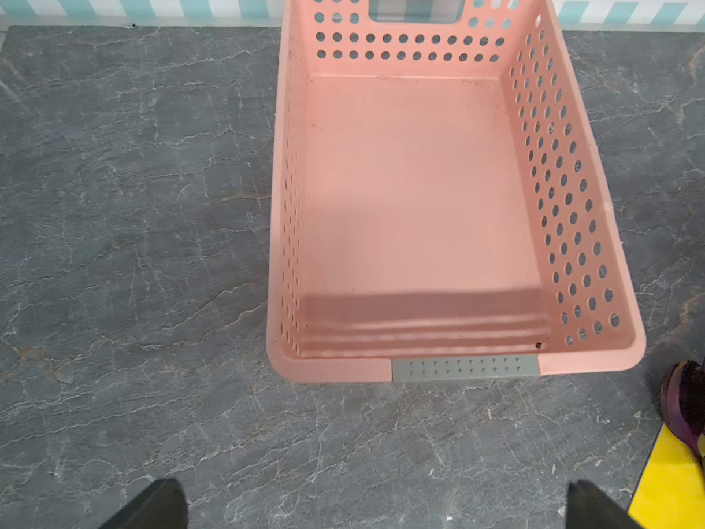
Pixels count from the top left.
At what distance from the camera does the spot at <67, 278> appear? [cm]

Roughly 30.6 centimeters.

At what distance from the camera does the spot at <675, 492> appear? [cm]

Roughly 25.0 centimeters.

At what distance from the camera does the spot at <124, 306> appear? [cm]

Roughly 29.8 centimeters.

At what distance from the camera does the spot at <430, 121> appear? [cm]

Roughly 36.5 centimeters.

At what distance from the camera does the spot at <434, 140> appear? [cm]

Roughly 35.7 centimeters.

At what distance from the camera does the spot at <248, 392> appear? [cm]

Roughly 27.5 centimeters.

